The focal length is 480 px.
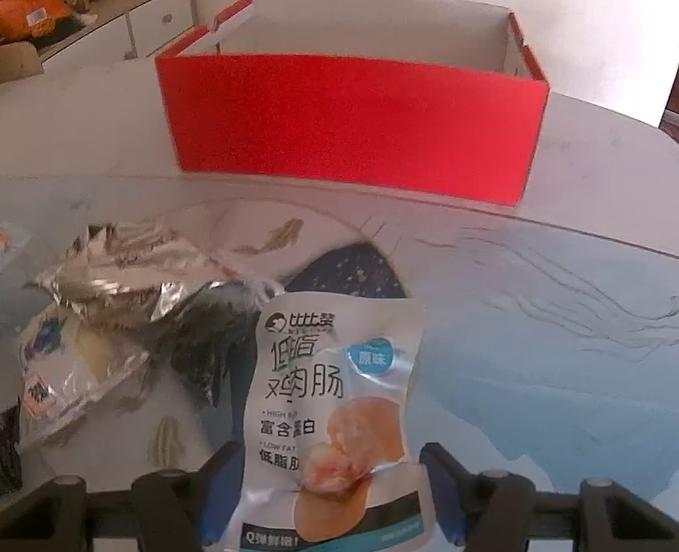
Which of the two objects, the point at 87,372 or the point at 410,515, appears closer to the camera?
the point at 410,515

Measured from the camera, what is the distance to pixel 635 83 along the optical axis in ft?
3.221

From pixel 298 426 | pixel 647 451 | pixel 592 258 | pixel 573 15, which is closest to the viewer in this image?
pixel 298 426

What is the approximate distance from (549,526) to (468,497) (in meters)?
0.019

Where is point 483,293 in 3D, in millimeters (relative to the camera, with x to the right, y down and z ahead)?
(91, 10, 291)

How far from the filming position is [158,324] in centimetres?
21.6

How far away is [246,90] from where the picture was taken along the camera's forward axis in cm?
32.1

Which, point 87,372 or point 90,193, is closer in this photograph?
point 87,372

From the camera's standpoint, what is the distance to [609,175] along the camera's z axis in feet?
1.305

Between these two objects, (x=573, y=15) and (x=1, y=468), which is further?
(x=573, y=15)

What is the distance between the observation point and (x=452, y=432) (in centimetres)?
22.3

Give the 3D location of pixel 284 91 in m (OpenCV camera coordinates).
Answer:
(-0.039, -0.132, 0.317)

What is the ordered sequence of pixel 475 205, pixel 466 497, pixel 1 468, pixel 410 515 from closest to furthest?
pixel 466 497 → pixel 410 515 → pixel 1 468 → pixel 475 205

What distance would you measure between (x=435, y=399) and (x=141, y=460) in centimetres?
15.7

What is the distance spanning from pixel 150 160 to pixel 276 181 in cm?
13.3

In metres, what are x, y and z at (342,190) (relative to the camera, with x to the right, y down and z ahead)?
(0.002, -0.067, 0.366)

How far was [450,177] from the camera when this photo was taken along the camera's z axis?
0.344 meters

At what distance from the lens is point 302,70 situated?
0.991ft

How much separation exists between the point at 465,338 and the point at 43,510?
0.777 feet

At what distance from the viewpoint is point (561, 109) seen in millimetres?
490

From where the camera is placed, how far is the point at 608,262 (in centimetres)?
31.3

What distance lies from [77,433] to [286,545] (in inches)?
6.51

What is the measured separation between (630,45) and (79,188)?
1.205m
